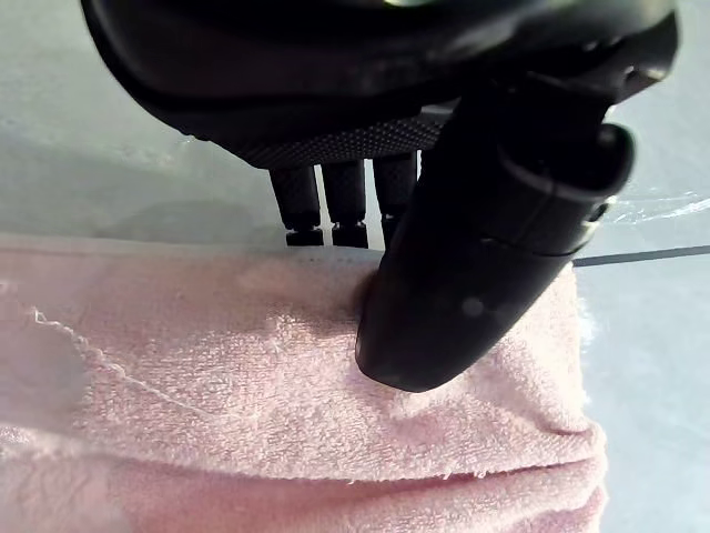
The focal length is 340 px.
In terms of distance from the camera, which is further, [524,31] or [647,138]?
[647,138]

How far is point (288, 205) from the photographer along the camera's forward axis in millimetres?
120

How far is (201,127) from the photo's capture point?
6.0 centimetres

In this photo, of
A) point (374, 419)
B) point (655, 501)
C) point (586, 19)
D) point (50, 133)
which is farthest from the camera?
point (655, 501)

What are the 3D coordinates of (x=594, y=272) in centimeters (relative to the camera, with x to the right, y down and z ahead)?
(16.3, -0.5, 24.7)

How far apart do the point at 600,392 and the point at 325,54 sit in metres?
0.288

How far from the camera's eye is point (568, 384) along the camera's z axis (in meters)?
0.128

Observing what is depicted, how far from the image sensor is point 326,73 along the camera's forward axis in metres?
0.046

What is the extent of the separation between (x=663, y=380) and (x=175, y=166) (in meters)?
0.366

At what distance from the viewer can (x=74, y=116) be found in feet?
0.625

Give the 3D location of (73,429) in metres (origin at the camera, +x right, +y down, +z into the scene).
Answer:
(-0.117, 0.059, 0.132)

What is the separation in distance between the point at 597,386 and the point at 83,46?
0.397 metres

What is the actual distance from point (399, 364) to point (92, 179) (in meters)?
0.212

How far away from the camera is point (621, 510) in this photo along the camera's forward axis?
9.60 inches

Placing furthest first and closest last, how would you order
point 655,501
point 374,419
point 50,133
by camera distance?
point 655,501, point 50,133, point 374,419

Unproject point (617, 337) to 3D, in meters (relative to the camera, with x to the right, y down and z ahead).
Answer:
(0.181, 0.042, 0.247)

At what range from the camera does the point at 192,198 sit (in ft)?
0.661

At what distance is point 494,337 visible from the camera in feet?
0.219

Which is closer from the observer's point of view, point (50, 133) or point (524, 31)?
point (524, 31)

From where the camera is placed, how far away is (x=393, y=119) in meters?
0.064

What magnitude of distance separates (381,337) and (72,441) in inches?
5.51

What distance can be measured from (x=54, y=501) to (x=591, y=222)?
20.6 cm

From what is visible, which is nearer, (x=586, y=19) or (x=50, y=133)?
(x=586, y=19)
